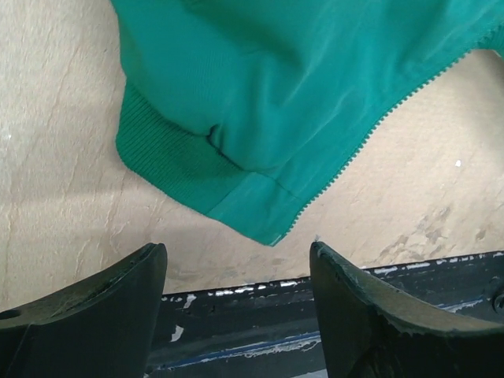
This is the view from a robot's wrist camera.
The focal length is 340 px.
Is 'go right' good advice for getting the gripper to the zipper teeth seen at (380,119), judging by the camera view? yes
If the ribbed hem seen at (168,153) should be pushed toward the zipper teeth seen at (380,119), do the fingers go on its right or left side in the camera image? left
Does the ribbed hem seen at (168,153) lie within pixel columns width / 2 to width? no
